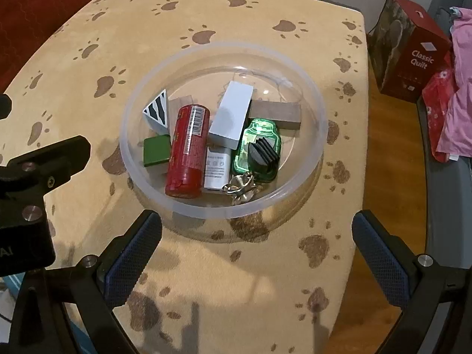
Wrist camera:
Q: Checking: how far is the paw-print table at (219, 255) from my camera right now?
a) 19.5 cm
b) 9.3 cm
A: a
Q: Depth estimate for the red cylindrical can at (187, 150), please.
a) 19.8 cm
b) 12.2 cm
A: a
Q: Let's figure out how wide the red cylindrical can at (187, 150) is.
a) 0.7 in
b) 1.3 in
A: b
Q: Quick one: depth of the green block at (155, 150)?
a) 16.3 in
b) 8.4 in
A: b
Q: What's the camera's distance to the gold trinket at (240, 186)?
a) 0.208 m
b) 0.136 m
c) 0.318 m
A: a
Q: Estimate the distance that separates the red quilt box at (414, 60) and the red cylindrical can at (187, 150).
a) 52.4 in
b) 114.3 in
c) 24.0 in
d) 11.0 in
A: a
